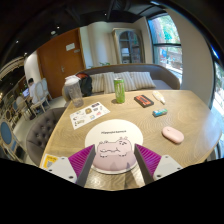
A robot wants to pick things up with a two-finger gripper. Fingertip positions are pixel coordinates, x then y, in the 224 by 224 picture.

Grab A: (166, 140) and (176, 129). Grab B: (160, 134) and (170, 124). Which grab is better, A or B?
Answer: A

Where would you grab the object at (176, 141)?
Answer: [[165, 140], [172, 127]]

